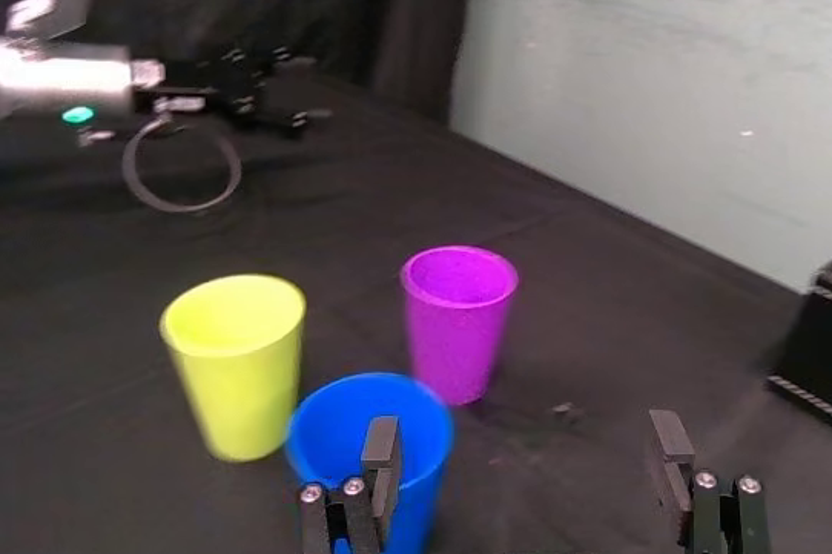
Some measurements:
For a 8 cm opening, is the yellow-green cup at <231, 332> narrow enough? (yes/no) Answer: Yes.
